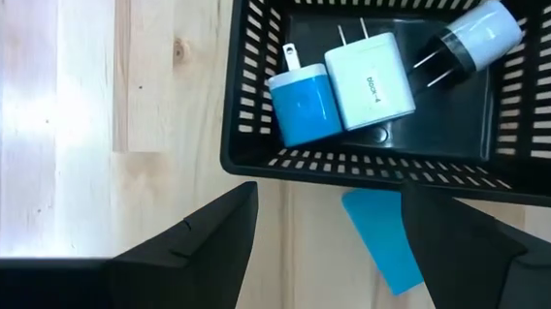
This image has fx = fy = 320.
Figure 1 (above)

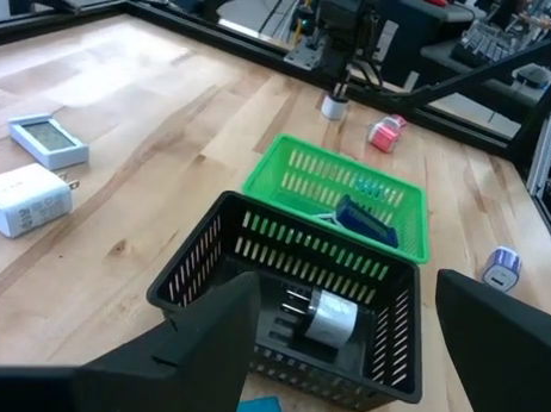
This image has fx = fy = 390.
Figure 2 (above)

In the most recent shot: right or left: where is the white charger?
Left
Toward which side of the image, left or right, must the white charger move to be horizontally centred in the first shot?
Left
